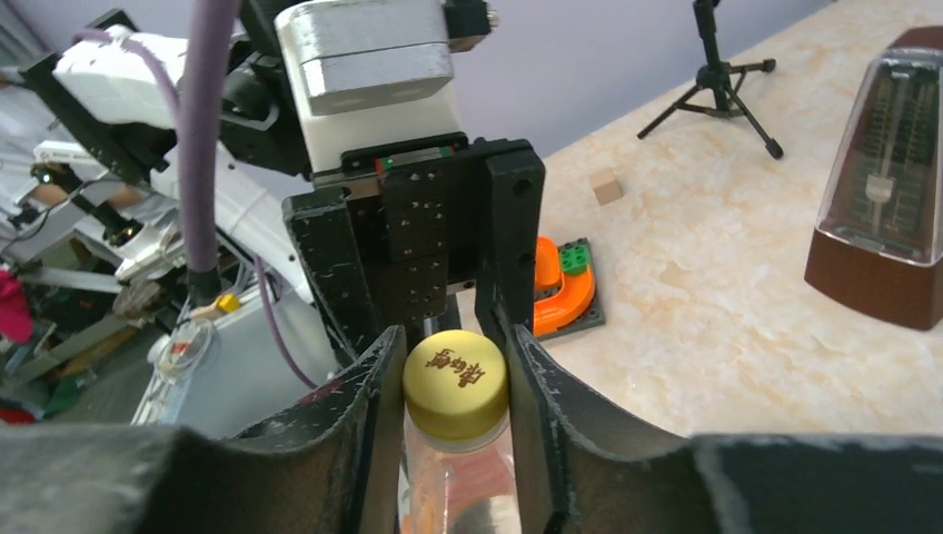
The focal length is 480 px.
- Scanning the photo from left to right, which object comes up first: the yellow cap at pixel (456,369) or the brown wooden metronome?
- the yellow cap
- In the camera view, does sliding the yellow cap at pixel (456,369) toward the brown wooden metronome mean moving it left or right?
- right
